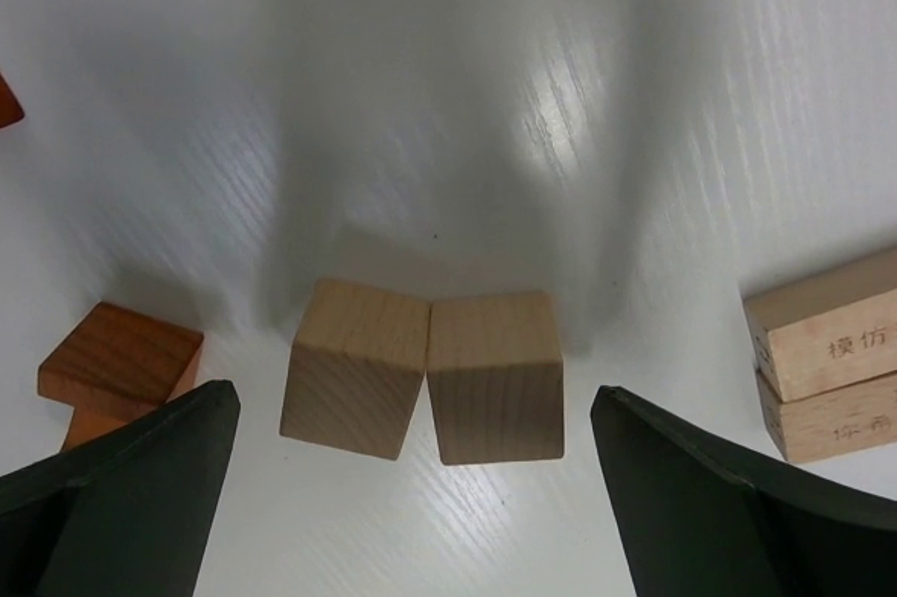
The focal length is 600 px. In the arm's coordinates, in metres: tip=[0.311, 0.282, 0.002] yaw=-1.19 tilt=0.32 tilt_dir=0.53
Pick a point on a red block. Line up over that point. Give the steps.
Red block: pixel (121, 364)
Going straight down, the gripper lands at: (409, 397)
Error right in the picture ≈ -0.071 m
Error up in the picture ≈ 0.008 m
Picture right, in the arm's axes = (cos(yaw), sin(yaw)) = (cos(-1.19), sin(-1.19)) = (0.372, -0.928)
Picture up, in the arm's axes = (-sin(yaw), cos(yaw)) = (0.928, 0.372)
Move = error right × picture right + error up × picture up = -0.071 × (0.372, -0.928) + 0.008 × (0.928, 0.372) = (-0.019, 0.069) m
Goal = tip + move = (0.311, 0.282) + (-0.019, 0.069) = (0.292, 0.351) m
Length of the move = √((-0.019)² + 0.069²) = 0.072 m
Already lined up (within 0.02 m)? 0.072 ≥ 0.02, so no
